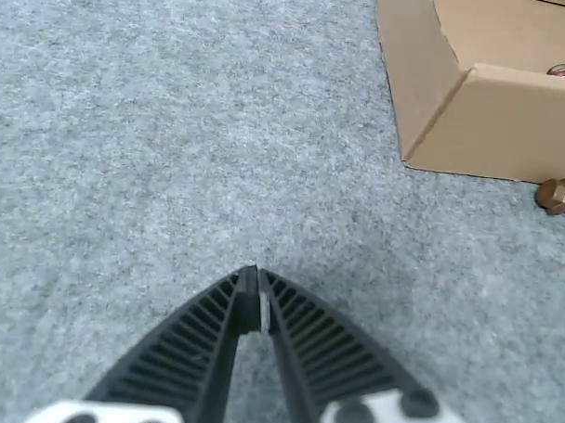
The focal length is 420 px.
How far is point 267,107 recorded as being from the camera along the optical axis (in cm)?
22.9

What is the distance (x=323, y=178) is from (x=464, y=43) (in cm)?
16.1

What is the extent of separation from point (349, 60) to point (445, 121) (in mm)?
91

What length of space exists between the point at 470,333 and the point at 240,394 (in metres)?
0.10

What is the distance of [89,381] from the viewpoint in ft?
0.49

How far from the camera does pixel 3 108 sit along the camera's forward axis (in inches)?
7.82

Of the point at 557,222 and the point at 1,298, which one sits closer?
the point at 1,298

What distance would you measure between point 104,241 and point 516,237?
198 mm

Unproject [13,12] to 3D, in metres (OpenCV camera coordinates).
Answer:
(-0.149, -0.110, 0.231)

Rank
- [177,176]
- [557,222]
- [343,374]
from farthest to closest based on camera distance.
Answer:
[557,222] → [177,176] → [343,374]

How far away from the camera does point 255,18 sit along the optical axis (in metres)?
0.26

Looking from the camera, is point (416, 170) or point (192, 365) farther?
point (416, 170)

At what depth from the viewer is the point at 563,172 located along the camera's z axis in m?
0.23

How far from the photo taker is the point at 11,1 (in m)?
0.23

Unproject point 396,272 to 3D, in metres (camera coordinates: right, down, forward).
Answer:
(0.052, 0.028, 0.193)

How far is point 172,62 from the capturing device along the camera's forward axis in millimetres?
232

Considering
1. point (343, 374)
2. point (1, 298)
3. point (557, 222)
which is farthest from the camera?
point (557, 222)

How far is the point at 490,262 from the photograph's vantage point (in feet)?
0.68

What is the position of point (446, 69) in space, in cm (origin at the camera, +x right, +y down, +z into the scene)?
(7.2, -6.3, 18.4)

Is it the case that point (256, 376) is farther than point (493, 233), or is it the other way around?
point (493, 233)

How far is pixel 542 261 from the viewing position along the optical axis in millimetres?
212

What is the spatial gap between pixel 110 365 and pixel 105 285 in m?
0.03

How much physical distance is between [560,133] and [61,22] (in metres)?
0.27
